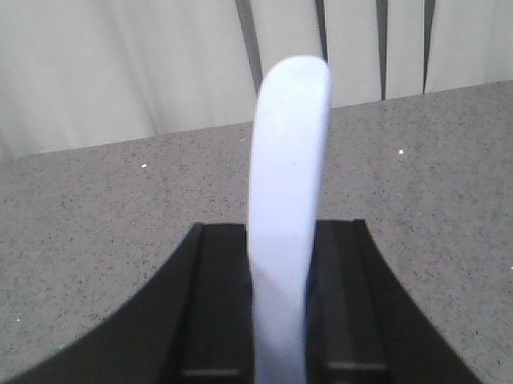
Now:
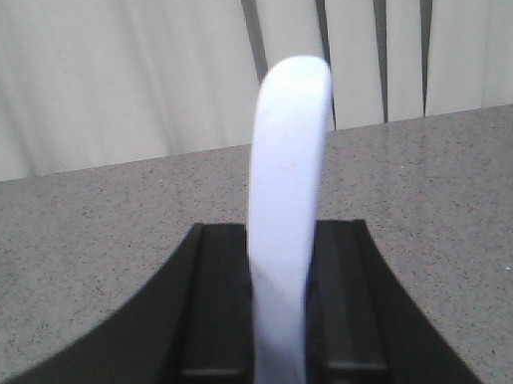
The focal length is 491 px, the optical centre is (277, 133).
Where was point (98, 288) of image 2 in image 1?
[79, 289]
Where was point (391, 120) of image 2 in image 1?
[390, 98]
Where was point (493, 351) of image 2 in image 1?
[499, 363]
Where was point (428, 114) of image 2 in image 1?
[428, 91]
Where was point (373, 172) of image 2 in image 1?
[370, 157]
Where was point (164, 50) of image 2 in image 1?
[144, 24]
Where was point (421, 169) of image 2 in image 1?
[421, 154]
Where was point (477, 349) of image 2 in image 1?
[483, 361]
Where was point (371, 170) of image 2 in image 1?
[368, 155]
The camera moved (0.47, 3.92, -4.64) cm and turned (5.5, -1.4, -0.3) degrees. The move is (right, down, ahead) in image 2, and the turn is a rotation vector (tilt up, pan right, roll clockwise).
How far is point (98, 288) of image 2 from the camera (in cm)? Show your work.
In image 1: (79, 289)
Lens distortion: small
With the camera's turn undone = (79, 289) rotated by (-5.5, 1.4, 0.3) degrees = (85, 340)
Parallax in y = 340 - 288 = 52 px
Pixels from centre = 340 - 133 = 207 px
Depth = (focal length * move down - pixels from centre * move ahead) / parallax = (491 * 3.92 - 207 * (-4.64)) / 52 = (1924.72 - (-960.48)) / 52 = 2885.2 / 52 = 55.5 cm
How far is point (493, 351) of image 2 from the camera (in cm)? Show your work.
In image 1: (499, 363)
Lens distortion: small
With the camera's turn undone = (499, 363) rotated by (-5.5, 1.4, 0.3) degrees = (524, 428)
Parallax in y = 428 - 351 = 77 px
Pixels from centre = 428 - 133 = 295 px
Depth = (focal length * move down - pixels from centre * move ahead) / parallax = (491 * 3.92 - 295 * (-4.64)) / 77 = (1924.72 - (-1368.8)) / 77 = 3293.52 / 77 = 42.8 cm
